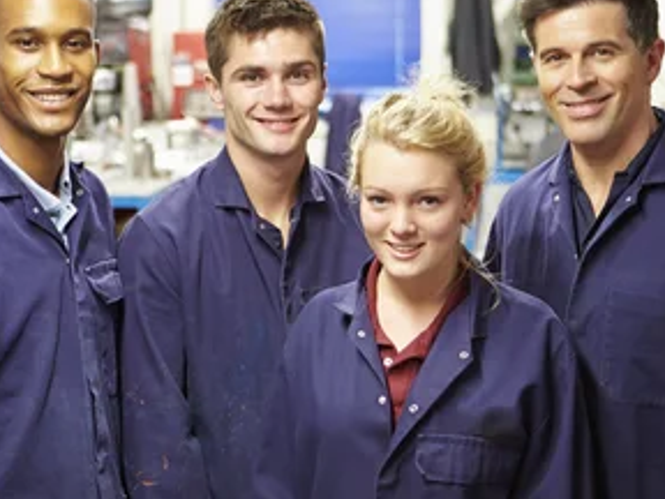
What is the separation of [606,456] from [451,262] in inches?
15.1

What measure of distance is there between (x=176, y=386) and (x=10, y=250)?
324 mm

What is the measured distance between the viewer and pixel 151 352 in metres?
2.33

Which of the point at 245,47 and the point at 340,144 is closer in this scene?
the point at 245,47

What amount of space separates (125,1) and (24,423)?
205 inches

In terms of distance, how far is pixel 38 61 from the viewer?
2.25 m

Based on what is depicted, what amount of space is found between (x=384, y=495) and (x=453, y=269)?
33 centimetres

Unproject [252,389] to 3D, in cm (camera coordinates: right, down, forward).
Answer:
(-12, 21, 239)

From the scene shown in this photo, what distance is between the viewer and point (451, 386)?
6.87 feet

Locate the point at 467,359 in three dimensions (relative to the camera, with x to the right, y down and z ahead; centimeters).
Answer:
(18, 15, 210)

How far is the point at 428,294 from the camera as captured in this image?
217cm

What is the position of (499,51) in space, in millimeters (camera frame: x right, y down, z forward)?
(987, -1164, 9460)

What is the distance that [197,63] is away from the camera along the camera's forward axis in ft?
27.6

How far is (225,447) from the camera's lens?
93.9 inches

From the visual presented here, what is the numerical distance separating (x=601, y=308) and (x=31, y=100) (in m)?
0.87

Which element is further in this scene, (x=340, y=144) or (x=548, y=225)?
(x=340, y=144)

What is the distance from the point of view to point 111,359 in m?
2.35

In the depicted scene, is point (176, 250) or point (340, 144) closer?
point (176, 250)

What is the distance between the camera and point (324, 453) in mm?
2125

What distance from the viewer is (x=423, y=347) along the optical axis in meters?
2.14

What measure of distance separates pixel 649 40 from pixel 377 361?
653mm
